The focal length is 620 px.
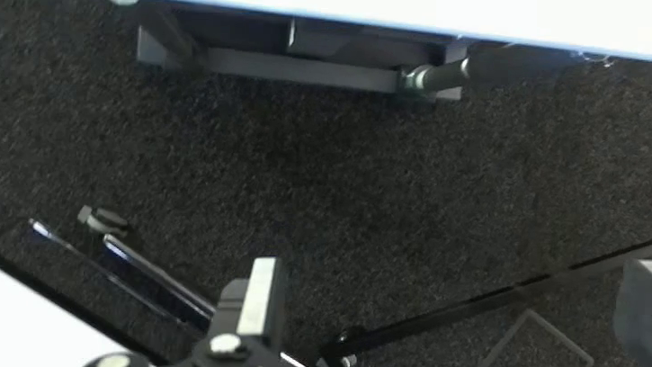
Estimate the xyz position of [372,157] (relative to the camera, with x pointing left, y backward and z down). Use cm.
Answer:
(-9.6, -126.0, -5.2)

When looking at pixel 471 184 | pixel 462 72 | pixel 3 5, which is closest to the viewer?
pixel 462 72

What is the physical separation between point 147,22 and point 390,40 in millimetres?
547

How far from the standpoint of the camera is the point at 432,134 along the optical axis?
127.4cm

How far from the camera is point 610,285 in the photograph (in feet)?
4.457

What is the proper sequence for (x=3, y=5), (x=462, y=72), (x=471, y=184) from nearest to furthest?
(x=462, y=72) < (x=3, y=5) < (x=471, y=184)

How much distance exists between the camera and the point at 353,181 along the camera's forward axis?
125.9cm

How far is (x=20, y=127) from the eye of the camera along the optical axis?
1163 mm

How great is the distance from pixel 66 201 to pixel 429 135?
732mm

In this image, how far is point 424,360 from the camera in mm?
1313

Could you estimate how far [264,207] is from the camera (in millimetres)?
1238

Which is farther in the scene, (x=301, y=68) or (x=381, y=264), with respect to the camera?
(x=381, y=264)

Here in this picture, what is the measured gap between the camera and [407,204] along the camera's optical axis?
50.37 inches

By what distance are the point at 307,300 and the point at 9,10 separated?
0.790 meters

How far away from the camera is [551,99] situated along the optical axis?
1.305 m

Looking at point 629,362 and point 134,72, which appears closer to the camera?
point 134,72

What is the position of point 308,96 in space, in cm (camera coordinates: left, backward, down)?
(3.4, -123.2, -17.2)

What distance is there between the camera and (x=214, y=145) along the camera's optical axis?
1214 mm

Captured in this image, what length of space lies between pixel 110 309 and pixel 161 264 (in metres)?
0.136

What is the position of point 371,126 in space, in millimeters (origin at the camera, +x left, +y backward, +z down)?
(-93, -1254, -115)

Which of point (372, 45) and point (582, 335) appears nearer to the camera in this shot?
point (372, 45)

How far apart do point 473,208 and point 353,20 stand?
2.887 ft

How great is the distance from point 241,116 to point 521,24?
78.4 cm
